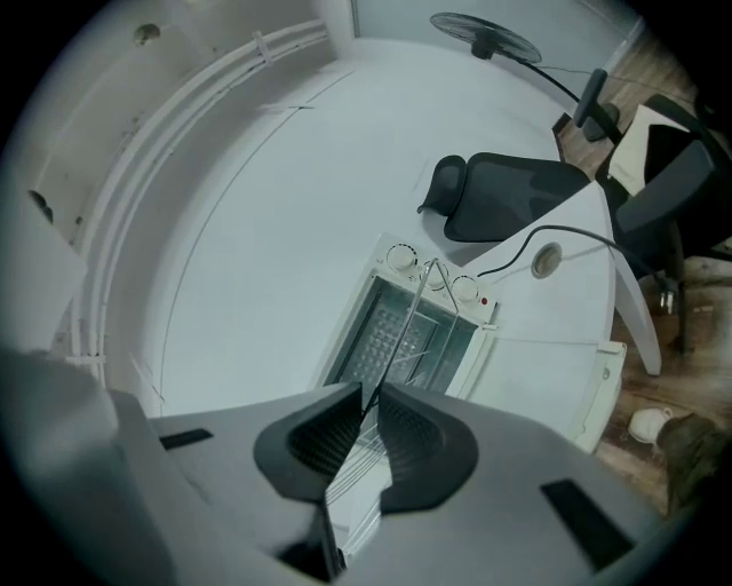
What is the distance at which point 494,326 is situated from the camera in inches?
9.87

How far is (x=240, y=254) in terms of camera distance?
750mm

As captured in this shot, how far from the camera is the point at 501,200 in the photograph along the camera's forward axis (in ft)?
1.594

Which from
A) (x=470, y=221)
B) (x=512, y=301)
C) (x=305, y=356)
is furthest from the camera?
(x=305, y=356)

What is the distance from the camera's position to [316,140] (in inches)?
32.02

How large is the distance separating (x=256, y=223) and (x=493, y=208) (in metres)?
1.060

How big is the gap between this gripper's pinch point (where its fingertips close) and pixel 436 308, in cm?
25.0

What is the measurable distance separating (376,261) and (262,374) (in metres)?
0.764

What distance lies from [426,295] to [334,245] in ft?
1.812

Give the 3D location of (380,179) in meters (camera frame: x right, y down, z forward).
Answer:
(0.053, -0.587, 0.753)

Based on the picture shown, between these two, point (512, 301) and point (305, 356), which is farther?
point (305, 356)

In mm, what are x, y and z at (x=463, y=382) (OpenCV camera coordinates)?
(161, 146, 256)

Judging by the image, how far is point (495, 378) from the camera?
8.63 inches

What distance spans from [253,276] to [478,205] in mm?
1005

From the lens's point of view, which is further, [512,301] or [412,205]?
[412,205]

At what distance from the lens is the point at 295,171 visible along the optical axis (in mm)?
789

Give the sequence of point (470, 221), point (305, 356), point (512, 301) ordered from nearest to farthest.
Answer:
point (512, 301), point (470, 221), point (305, 356)

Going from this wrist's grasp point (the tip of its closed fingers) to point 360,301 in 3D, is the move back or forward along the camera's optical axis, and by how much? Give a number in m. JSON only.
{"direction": "forward", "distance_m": 0.187}

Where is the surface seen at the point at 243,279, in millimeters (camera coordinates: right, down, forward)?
(-621, -88, 734)

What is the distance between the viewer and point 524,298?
23.3 centimetres

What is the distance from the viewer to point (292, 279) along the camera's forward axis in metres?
0.720

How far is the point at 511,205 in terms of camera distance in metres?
0.459

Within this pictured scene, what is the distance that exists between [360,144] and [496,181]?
0.739 m

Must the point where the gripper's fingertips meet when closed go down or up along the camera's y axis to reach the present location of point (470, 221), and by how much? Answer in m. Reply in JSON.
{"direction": "up", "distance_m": 0.316}

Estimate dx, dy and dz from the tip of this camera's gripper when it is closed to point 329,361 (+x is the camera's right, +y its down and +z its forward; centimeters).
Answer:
(-6.1, 5.6, 17.6)

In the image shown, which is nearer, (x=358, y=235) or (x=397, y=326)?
(x=397, y=326)

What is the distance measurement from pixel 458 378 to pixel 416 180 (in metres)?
0.871
